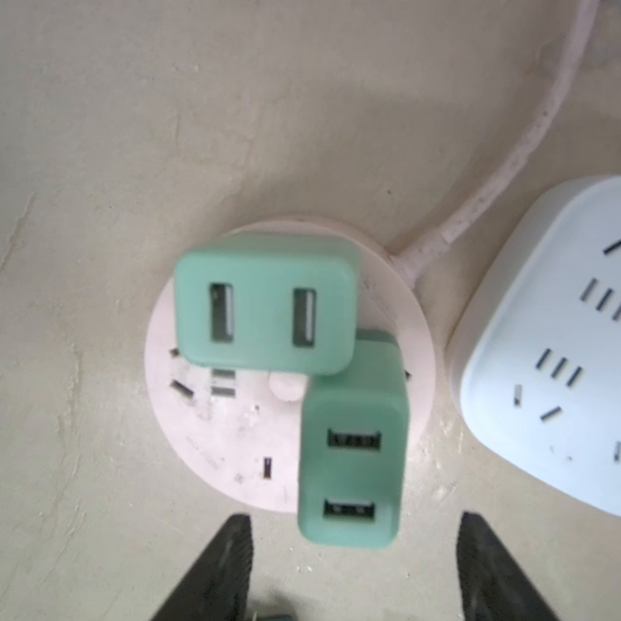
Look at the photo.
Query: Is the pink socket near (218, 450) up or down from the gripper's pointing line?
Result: down
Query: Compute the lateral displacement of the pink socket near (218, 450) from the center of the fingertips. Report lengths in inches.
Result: 1.9 left
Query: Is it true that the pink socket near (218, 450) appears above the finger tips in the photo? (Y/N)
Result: Y
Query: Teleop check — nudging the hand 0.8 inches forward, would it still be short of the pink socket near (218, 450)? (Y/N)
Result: Y
